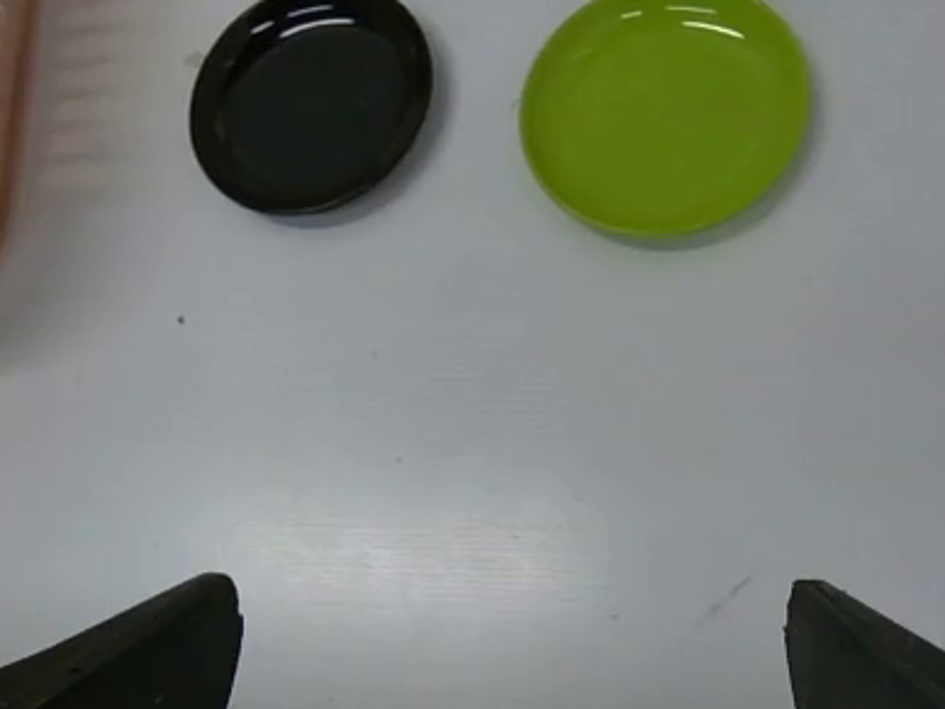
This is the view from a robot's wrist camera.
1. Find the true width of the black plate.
5.7 inches.
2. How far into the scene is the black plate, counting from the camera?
21.9 inches.
